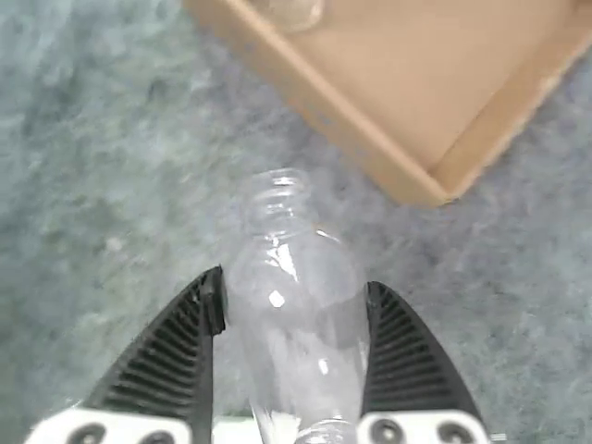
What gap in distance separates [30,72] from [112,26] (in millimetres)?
47

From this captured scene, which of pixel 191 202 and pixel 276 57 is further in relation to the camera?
pixel 191 202

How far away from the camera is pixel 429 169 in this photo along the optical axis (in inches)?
9.06

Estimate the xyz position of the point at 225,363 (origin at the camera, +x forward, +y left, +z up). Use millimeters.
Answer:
(213, 41, -71)

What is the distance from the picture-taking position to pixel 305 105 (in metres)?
0.20

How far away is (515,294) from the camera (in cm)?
23.6

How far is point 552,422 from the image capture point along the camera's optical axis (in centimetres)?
23.6

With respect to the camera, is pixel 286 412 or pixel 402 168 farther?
pixel 402 168

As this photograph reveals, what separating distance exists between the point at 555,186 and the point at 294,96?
0.521 feet

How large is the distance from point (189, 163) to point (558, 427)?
252 mm

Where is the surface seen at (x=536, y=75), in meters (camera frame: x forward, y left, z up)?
(0.206, -0.114, 0.073)

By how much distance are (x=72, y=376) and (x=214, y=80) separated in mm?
165

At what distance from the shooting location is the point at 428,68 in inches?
9.09

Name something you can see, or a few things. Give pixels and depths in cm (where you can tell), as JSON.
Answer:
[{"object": "clear bottle", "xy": [296, 306]}, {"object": "cardboard box", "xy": [388, 103], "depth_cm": 22.8}]

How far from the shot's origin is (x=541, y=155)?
240 mm

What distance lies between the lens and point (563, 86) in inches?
9.53

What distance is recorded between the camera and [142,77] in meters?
0.21
